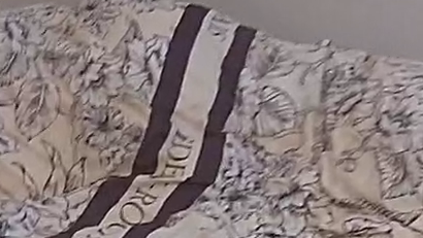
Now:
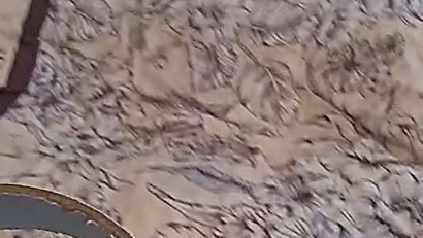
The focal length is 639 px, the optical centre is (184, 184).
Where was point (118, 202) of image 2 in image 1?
out of view
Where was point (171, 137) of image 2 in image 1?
out of view
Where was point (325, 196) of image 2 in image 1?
out of view
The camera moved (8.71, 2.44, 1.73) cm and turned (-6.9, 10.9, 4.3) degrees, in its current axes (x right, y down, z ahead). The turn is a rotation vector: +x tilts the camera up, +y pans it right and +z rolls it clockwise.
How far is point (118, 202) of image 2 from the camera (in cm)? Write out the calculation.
In image 1: out of view, so can't triangulate
Depth ~ 65.5 cm
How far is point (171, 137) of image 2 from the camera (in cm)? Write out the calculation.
In image 1: out of view, so can't triangulate
Depth ~ 78.5 cm
